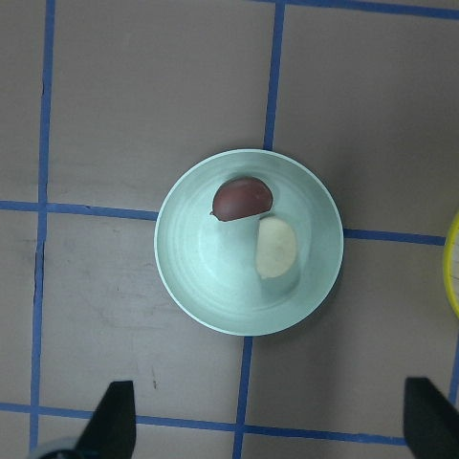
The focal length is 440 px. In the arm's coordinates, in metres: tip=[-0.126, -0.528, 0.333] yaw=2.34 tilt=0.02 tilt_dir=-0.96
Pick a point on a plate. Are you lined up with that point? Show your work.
Plate: at (205, 253)
Where the gripper would land: (248, 251)
Gap right in the image ≈ -0.049 m
Gap up in the image ≈ -0.001 m
Image right, in the arm's axes = (cos(yaw), sin(yaw)) = (cos(2.34), sin(2.34)) = (-0.696, 0.718)
Image up, in the arm's axes = (-sin(yaw), cos(yaw)) = (-0.718, -0.696)
Move = gap right × image right + gap up × image up = -0.049 × (-0.696, 0.718) + (-0.001) × (-0.718, -0.696) = (0.035, -0.034) m
Target = tip + move = (-0.126, -0.528) + (0.035, -0.034) = (-0.091, -0.562) m
Length of the move = √(0.035² + (-0.034)²) = 0.049 m
Lined up (within 0.02 m)? 0.049 ≥ 0.02, so no
